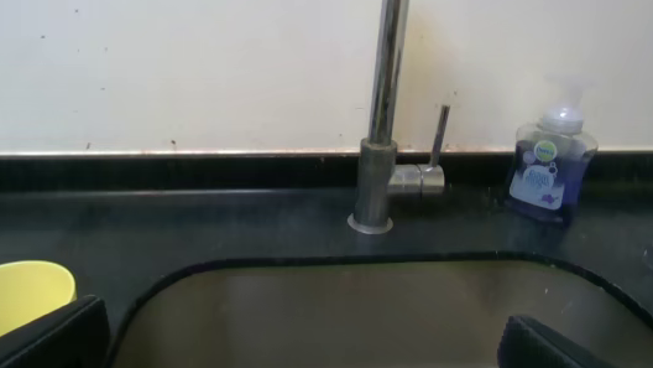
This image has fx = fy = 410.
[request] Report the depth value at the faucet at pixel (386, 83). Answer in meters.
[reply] About 0.367 m
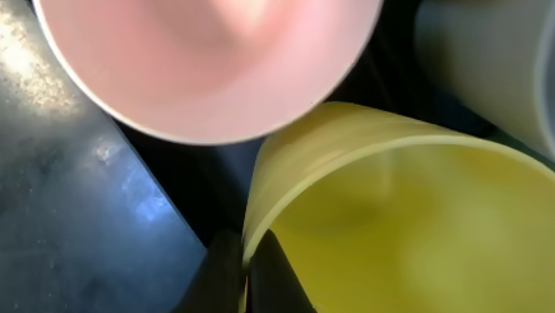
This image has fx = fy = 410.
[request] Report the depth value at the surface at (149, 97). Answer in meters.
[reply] About 0.093 m
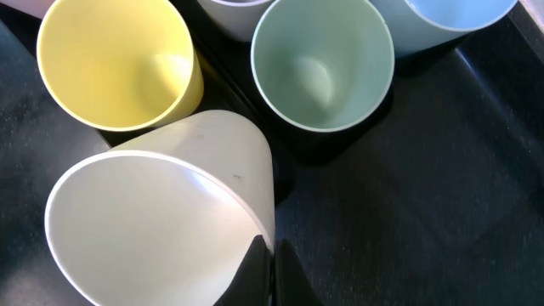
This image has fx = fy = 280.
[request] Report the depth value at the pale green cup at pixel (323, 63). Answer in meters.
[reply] About 0.219 m
